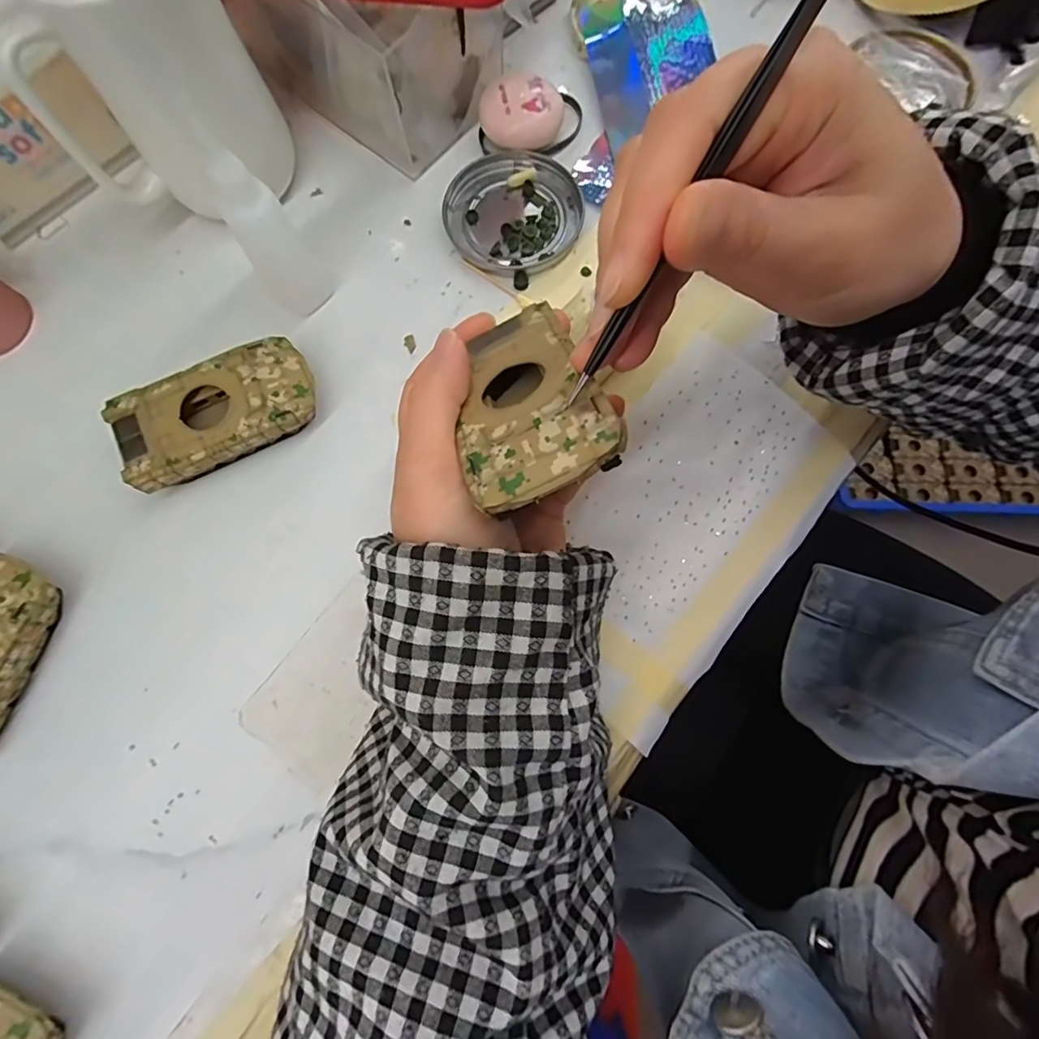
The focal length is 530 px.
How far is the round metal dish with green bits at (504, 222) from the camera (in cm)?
30.8
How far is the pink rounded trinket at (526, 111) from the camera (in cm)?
31.4
